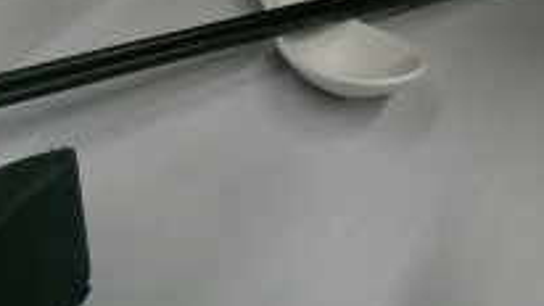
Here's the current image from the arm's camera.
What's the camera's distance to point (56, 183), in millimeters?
78 millimeters
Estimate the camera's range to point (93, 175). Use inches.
6.6 inches
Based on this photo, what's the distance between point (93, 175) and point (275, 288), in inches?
2.4 inches
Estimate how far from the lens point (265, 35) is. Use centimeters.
19.0 centimeters
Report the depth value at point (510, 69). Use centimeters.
21.6 centimeters
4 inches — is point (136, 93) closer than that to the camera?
no
